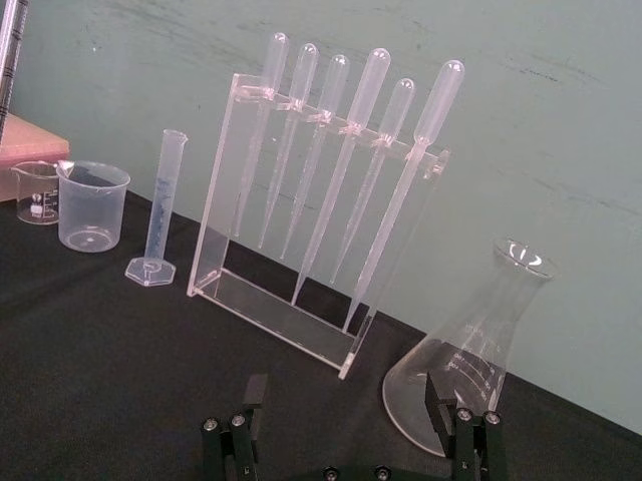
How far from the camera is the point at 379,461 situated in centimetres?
26.2

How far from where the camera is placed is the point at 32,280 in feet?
1.00

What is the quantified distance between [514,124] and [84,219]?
533 mm

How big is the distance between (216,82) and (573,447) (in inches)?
27.38

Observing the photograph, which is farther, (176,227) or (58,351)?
(176,227)

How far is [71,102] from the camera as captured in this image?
2.624 ft

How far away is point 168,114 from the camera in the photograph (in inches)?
28.74

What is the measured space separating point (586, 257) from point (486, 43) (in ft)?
1.09

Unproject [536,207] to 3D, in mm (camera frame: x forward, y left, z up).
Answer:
(568, -305, 57)

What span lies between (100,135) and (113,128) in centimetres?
4.2

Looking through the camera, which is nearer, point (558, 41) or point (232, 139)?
point (232, 139)

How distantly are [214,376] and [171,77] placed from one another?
611mm

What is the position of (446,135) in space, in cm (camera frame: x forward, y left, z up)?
(57.8, -17.9, 16.3)

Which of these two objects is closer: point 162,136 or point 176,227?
point 176,227

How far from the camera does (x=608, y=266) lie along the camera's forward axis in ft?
1.83

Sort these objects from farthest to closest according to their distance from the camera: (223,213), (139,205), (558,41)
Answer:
(558,41) → (139,205) → (223,213)

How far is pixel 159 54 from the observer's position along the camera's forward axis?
27.37 inches

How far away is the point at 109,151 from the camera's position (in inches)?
31.77

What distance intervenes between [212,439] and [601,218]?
596 mm

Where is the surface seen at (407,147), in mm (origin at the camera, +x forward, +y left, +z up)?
(268, -56, 67)

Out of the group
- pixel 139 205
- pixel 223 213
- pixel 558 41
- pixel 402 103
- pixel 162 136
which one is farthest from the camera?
pixel 162 136

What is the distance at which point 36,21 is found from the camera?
2.504 ft

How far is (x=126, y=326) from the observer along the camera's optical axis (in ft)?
0.97
